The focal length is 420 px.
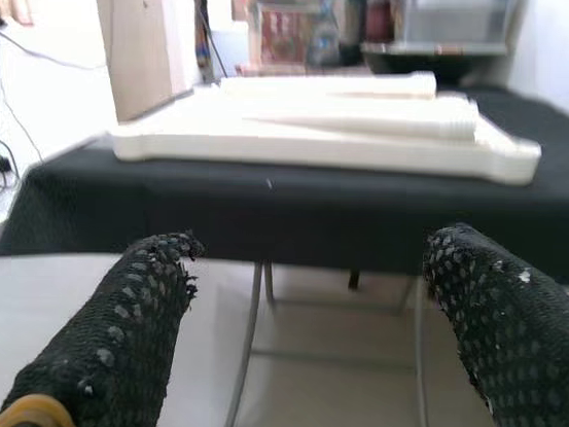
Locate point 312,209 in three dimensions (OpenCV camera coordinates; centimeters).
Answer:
(2.9, -0.4, 44.7)

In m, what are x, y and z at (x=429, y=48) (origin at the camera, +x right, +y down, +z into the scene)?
(0.366, -0.416, 1.071)

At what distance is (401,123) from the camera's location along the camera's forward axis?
496 millimetres

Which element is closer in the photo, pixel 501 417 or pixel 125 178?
pixel 501 417

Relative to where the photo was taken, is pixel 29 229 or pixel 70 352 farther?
pixel 29 229

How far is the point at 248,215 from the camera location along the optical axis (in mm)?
458

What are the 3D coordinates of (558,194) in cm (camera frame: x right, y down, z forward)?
(28.0, -1.9, 43.3)

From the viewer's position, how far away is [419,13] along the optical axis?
1.069 m

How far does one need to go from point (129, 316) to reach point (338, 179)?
405 millimetres

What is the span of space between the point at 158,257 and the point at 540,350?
6.8 cm

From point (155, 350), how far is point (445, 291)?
0.060m

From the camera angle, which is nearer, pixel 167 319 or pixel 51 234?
pixel 167 319

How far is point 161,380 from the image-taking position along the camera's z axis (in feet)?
0.246

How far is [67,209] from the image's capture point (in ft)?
1.570

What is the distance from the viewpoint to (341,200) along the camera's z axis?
0.442m

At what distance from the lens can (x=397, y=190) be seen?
1.444 feet

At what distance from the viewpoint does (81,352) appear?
6.1cm

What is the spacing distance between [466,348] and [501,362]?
1.2 centimetres

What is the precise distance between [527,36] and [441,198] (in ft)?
2.577

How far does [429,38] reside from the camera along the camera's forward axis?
1.094m

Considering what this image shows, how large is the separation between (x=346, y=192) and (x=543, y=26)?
79.2cm
